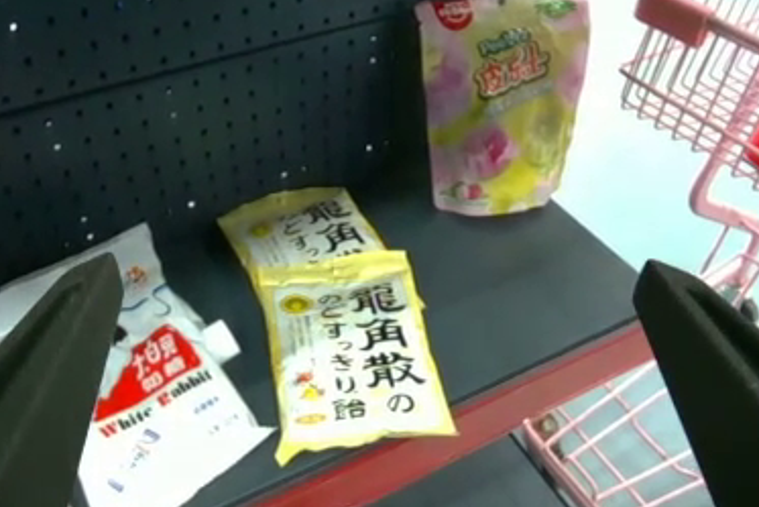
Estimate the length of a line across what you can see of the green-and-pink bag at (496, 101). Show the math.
Physical span ≈ 14.9 cm
Endpoints: (425, 108), (577, 95)
Span in the image = √((577 − 425)² + (108 − 95)²) = 153 px
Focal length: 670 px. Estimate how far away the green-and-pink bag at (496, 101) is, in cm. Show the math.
Distance = focal length × physical span / span in the image = 670 × 14.9 / 153 = 65.2 cm
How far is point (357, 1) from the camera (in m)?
0.580
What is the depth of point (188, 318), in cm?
52.3
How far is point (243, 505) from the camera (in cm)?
46.9
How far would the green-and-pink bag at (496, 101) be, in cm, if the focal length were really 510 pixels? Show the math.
Distance = focal length × physical span / span in the image = 510 × 14.9 / 153 = 49.7 cm
